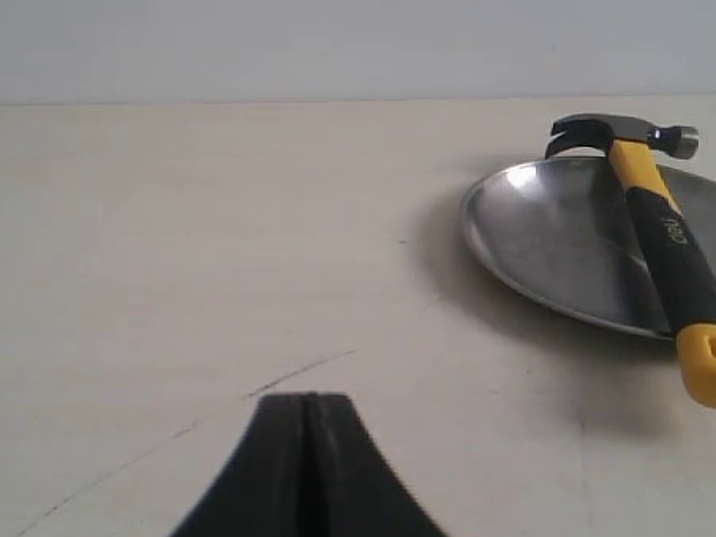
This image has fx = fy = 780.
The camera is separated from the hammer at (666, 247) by 0.43 m.
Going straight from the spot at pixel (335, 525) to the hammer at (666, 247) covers 0.38 m.
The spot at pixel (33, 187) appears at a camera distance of 0.54 m.
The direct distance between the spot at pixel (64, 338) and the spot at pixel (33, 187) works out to 0.18 m.
